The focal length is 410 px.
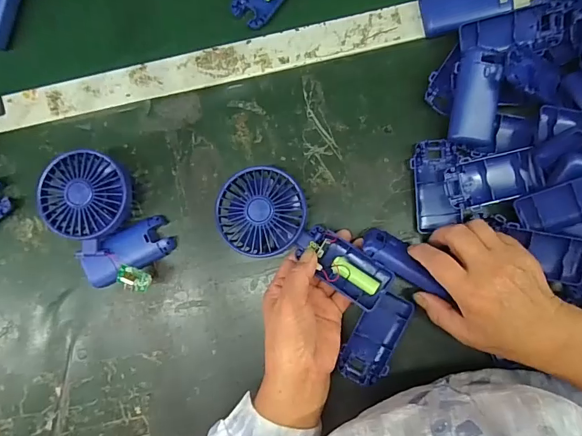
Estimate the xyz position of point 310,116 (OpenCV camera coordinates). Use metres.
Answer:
(0.022, -0.108, 0.437)

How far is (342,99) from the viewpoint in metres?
0.434

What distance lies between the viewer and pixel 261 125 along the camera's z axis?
1.451 feet

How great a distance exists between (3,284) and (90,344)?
0.116 meters

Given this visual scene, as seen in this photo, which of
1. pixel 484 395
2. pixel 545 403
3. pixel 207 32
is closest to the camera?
pixel 545 403

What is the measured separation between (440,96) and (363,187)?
121 mm

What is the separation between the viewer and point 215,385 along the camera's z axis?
43.2cm

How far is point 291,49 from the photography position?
1.428 ft

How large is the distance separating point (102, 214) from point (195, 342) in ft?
0.523

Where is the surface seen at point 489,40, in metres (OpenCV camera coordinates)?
(0.196, -0.174, 0.390)

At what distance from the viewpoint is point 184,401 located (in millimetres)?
434

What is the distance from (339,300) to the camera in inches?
15.91

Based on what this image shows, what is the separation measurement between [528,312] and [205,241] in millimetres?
310

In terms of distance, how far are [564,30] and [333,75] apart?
0.735 feet

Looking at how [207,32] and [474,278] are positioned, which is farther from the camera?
[207,32]

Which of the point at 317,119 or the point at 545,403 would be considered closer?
the point at 545,403

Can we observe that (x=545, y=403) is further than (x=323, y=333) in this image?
No

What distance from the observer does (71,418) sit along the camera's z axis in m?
0.442

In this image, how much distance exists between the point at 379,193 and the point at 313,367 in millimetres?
184

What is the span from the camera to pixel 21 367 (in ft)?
1.486

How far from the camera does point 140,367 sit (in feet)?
1.452

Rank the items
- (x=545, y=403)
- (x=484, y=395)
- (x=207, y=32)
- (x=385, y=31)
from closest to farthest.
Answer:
1. (x=545, y=403)
2. (x=484, y=395)
3. (x=385, y=31)
4. (x=207, y=32)

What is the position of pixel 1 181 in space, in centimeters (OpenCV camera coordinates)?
(-30.6, -3.9, 45.8)
